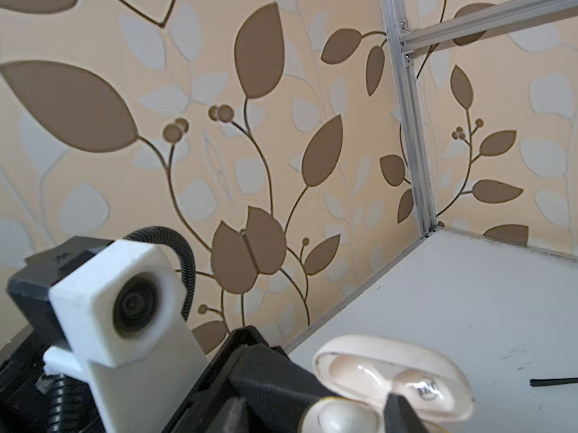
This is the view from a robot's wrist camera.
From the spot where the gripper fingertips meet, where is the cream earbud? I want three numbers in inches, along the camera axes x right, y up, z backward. (0.4, -0.3, -0.6)
